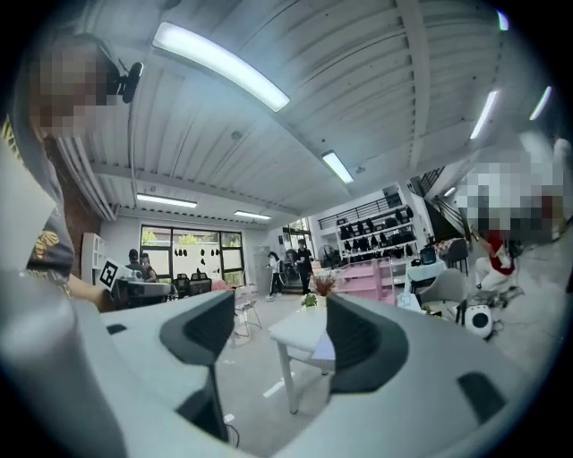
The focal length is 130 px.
Which is nearer in depth, the point at (345, 231) or the pink desk organizer located at (368, 278)?
A: the pink desk organizer located at (368, 278) B: the point at (345, 231)
A: the pink desk organizer located at (368, 278)
What is the depth value of the point at (358, 191)?
A: 25 feet B: 12 feet C: 6 feet
B: 12 feet
Between the table located at (303, 331) and the point at (184, 149), which is at greater depth?
A: the table located at (303, 331) B: the point at (184, 149)
B: the point at (184, 149)
